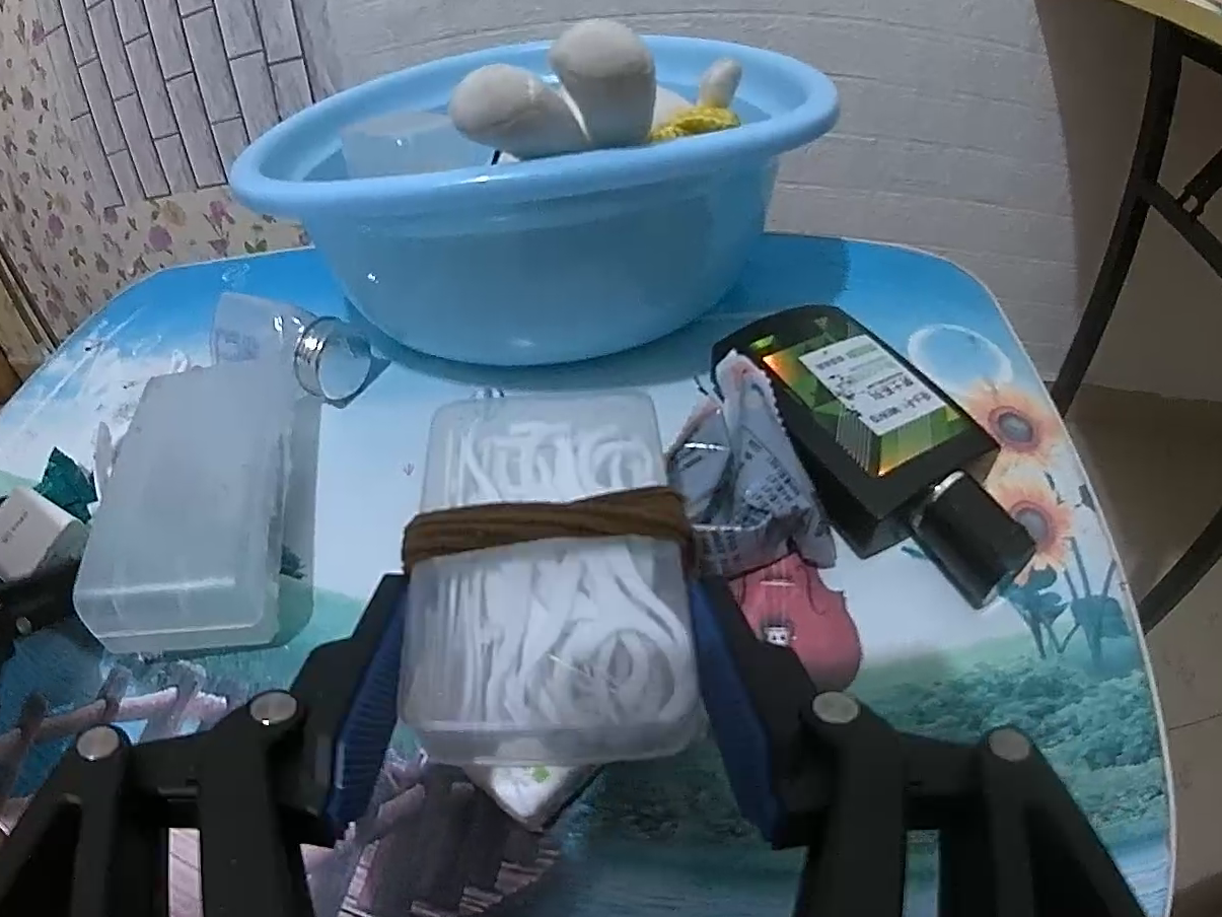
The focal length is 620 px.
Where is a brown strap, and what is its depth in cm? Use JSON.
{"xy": [648, 511], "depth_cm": 11.4}
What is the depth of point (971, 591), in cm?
13.8
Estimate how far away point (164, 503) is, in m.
0.162
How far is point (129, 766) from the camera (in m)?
0.058
